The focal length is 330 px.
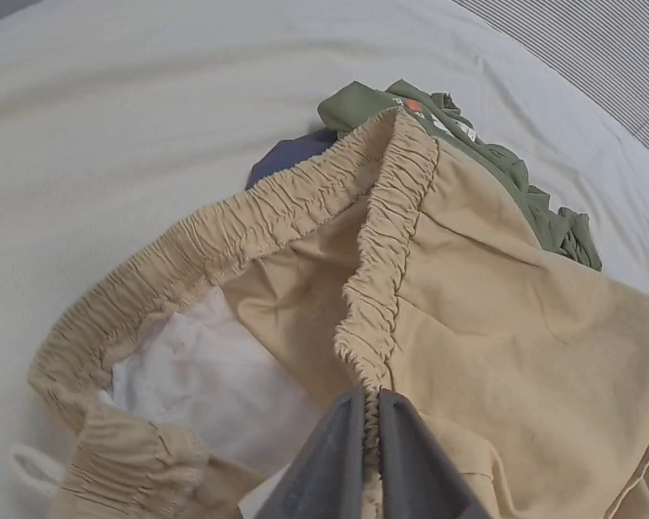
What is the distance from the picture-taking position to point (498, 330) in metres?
0.152

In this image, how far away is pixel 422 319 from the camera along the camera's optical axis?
143 mm

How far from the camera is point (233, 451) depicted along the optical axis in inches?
5.49

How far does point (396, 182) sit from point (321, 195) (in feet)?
0.125

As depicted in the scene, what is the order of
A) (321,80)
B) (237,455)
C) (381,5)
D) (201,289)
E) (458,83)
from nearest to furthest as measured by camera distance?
(237,455)
(201,289)
(321,80)
(458,83)
(381,5)

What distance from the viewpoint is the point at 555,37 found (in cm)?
89.8

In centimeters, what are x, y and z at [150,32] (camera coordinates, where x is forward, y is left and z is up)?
(28.1, 18.9, 23.0)

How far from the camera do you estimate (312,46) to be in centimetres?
34.5

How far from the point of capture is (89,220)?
18.3 centimetres

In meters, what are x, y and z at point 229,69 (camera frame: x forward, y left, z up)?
(0.286, 0.095, 0.179)

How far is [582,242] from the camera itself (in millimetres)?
302

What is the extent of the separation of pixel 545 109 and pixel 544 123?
87 millimetres

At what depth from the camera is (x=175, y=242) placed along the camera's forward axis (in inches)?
6.06

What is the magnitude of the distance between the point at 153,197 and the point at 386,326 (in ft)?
0.559

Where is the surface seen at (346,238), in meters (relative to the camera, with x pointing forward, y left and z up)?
(0.158, -0.010, 0.010)

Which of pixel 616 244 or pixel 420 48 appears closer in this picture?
pixel 616 244

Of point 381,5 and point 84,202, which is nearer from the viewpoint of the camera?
point 84,202

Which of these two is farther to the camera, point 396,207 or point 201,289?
point 201,289

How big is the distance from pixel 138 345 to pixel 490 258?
0.601 feet

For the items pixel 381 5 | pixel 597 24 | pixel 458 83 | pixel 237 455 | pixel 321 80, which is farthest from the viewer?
pixel 597 24

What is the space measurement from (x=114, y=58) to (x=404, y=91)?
0.280 metres

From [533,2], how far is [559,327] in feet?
4.408

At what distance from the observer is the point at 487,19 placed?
3.205 feet
